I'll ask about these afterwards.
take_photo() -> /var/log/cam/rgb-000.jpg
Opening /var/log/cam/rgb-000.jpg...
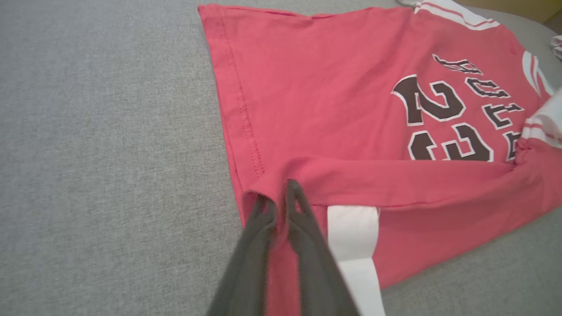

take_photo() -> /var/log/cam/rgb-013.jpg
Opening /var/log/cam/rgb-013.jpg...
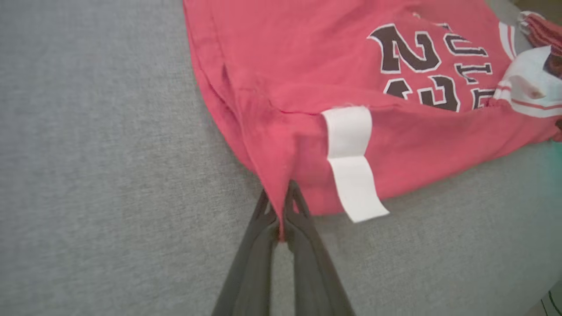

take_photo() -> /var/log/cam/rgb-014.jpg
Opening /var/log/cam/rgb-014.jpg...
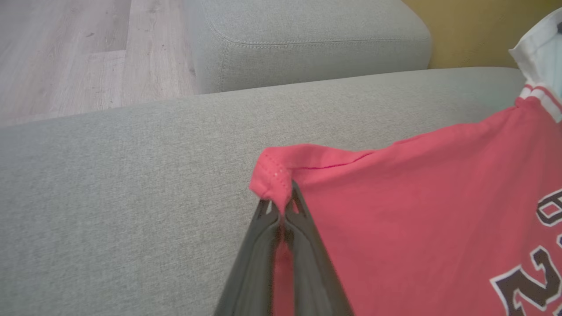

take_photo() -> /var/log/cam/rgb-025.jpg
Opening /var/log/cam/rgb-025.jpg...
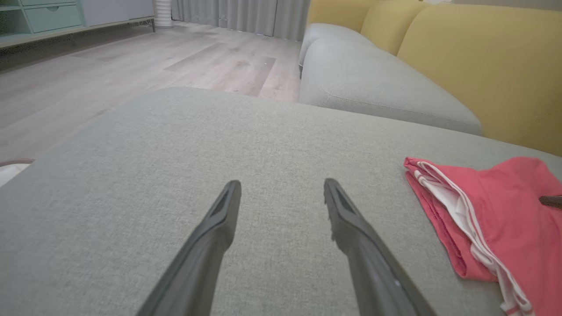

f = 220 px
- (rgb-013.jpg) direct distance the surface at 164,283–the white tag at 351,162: 4.7 inches
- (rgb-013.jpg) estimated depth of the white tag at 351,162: 5.1 inches
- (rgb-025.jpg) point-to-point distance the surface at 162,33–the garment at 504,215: 126.2 inches
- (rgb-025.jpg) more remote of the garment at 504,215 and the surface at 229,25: the surface at 229,25
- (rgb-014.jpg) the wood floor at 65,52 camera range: 31.3 inches
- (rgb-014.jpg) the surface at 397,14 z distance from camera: 19.8 inches
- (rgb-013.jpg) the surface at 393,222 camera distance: 5.8 inches
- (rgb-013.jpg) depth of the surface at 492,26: 10.6 inches
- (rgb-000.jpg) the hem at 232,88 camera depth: 6.5 inches
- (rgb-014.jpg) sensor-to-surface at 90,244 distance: 5.6 inches
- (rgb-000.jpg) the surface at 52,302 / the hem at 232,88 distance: 6.6 inches
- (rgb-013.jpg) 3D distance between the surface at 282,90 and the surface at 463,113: 6.2 inches
